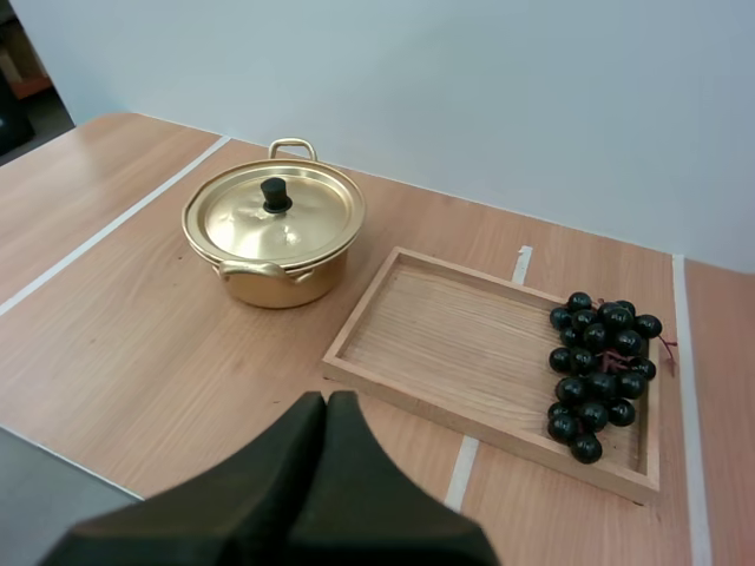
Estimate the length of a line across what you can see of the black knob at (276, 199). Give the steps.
Physical span ≈ 3.2 cm
Edges: (274, 177), (278, 212)
Span in the image = √((278 − 274)² + (212 − 177)²) = 35 px
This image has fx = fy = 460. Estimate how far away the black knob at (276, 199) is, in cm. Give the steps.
Depth = focal length × physical span ÷ span in the image = 460 × 3.2 ÷ 35 = 42.1 cm
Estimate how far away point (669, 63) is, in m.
0.40
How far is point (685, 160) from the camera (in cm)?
45.2
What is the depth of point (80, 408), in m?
0.36
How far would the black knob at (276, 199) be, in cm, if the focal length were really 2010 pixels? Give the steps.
Depth = focal length × physical span ÷ span in the image = 2010 × 3.2 ÷ 35 = 183.8 cm
